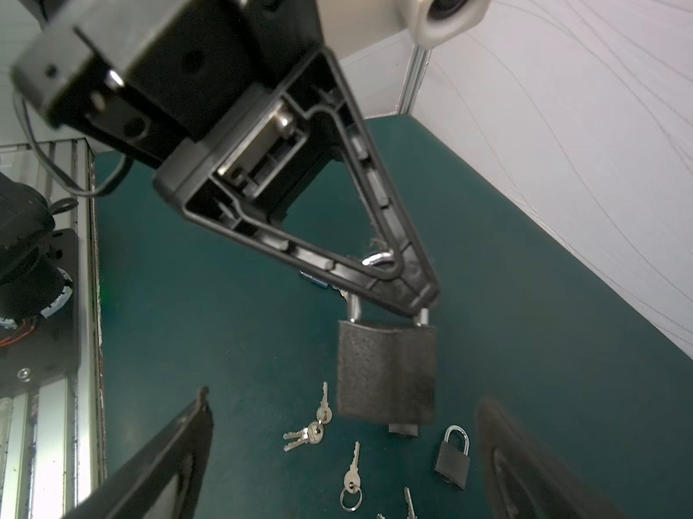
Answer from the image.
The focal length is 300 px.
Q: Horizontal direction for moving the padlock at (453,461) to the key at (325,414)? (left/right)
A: left
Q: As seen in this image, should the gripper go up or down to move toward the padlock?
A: down
